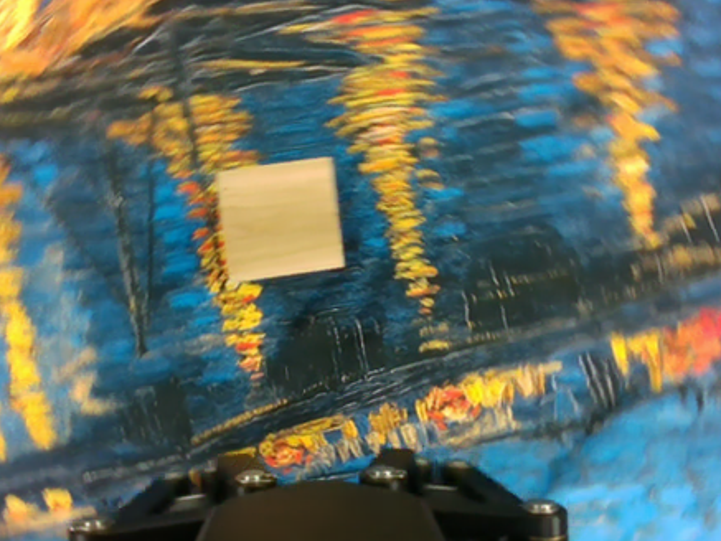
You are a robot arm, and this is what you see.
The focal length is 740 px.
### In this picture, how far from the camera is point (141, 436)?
roughly 437 millimetres

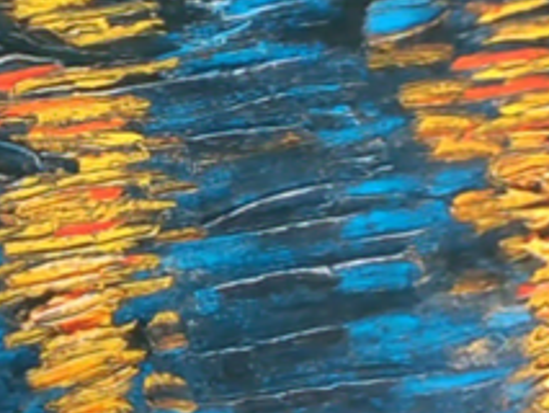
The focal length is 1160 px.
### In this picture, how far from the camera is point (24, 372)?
roughly 346 millimetres

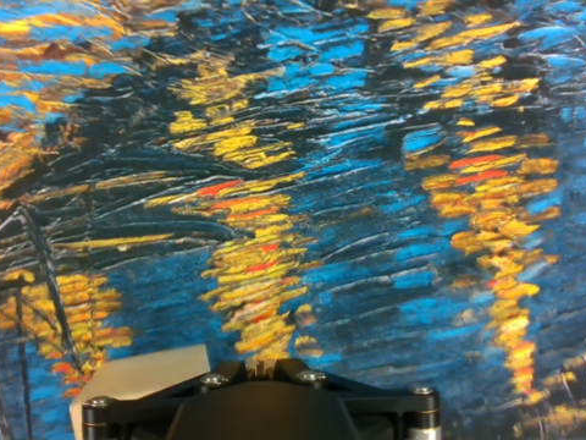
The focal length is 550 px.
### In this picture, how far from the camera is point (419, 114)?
roughly 317 millimetres

